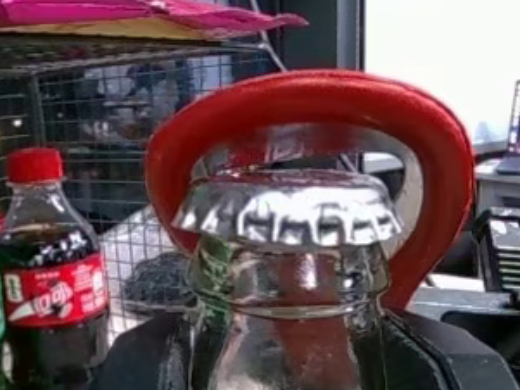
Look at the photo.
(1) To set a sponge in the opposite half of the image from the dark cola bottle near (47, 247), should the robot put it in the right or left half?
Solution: right
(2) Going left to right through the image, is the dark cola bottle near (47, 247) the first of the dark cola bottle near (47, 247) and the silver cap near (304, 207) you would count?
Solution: yes
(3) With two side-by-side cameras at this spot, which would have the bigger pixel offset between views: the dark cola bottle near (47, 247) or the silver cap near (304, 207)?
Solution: the silver cap
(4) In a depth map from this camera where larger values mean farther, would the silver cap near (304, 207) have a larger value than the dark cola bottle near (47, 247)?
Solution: no
